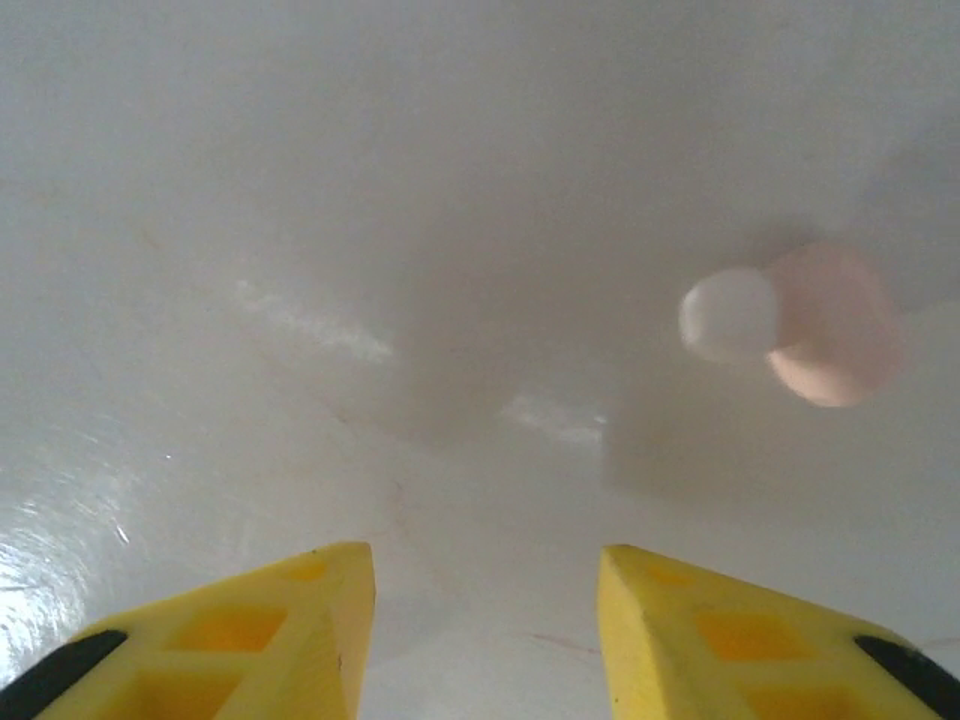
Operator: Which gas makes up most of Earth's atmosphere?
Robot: Nitrogen
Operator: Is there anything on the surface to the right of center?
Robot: Yes, there is
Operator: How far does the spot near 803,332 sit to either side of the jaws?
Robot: About 45 mm right.
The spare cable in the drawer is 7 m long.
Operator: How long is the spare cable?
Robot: 7 m
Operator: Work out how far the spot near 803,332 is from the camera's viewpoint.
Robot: Its depth is about 83 mm.
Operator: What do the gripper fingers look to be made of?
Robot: Probably plastic
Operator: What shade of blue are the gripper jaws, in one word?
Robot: Yellow
